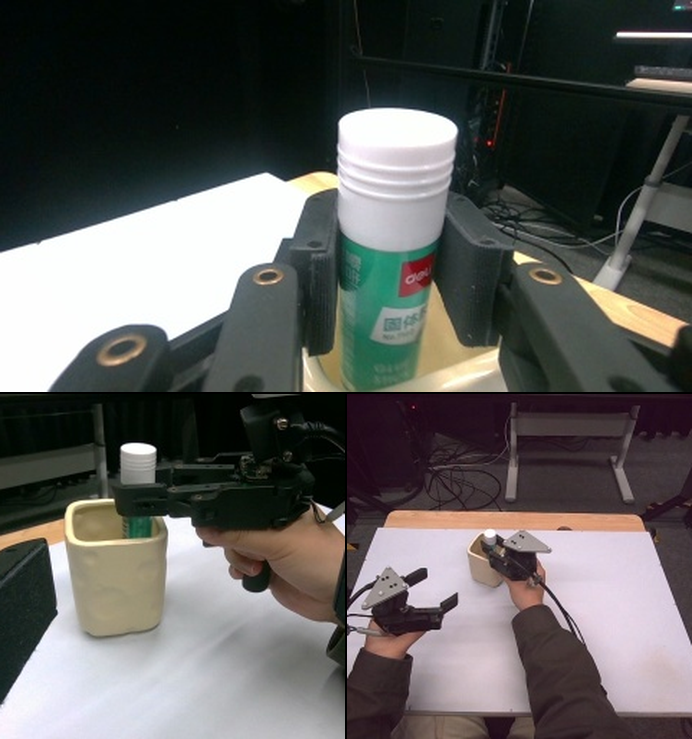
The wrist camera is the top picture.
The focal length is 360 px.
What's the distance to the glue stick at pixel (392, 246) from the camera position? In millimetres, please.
81
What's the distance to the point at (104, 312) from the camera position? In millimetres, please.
254
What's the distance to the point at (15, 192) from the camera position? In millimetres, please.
857
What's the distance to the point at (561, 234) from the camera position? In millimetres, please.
1710
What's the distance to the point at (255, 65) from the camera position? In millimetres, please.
1197
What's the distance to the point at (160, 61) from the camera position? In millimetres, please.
993
